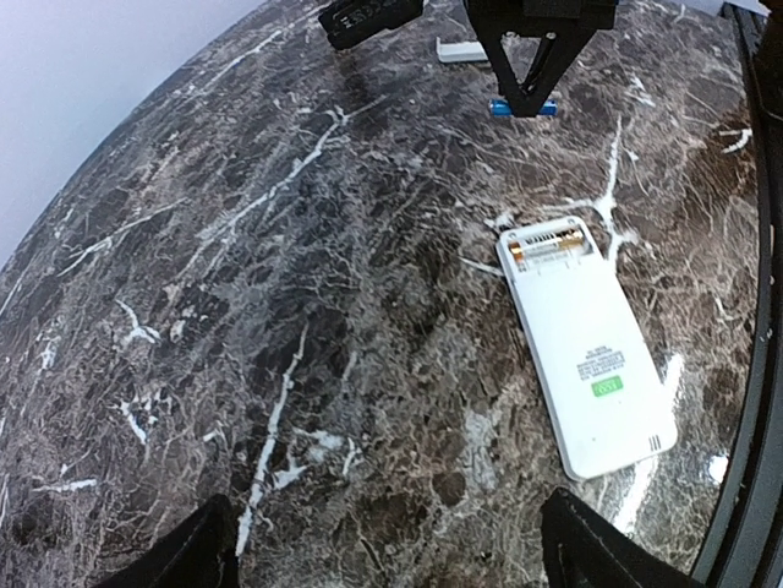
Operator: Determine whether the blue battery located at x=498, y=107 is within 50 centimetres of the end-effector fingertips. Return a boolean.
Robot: true
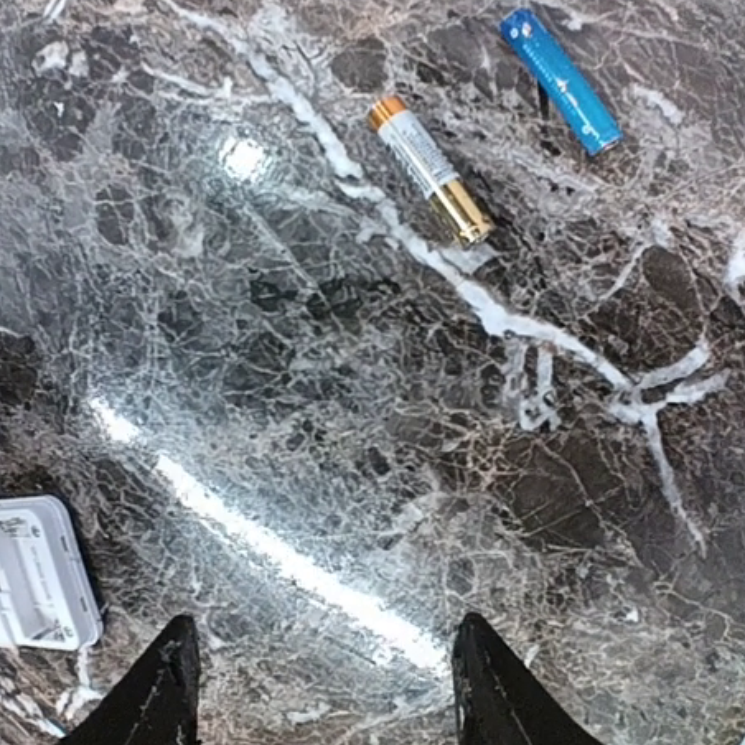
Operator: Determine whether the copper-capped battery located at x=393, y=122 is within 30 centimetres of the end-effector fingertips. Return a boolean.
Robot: true
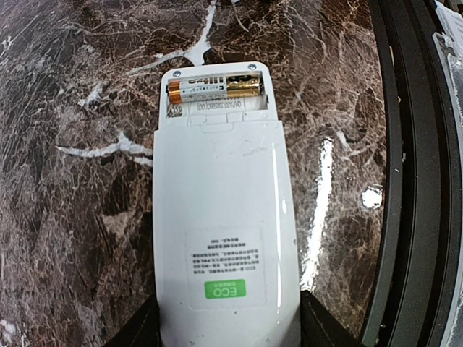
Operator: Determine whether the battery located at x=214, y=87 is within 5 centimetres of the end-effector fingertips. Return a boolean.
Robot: false
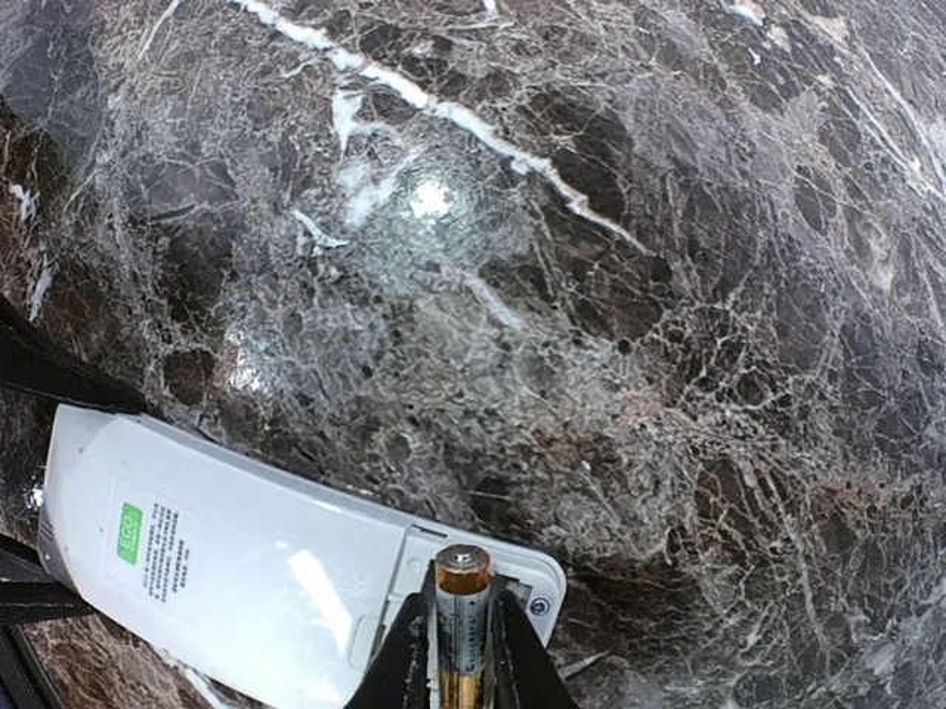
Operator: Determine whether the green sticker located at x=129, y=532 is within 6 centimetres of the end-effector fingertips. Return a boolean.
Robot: false
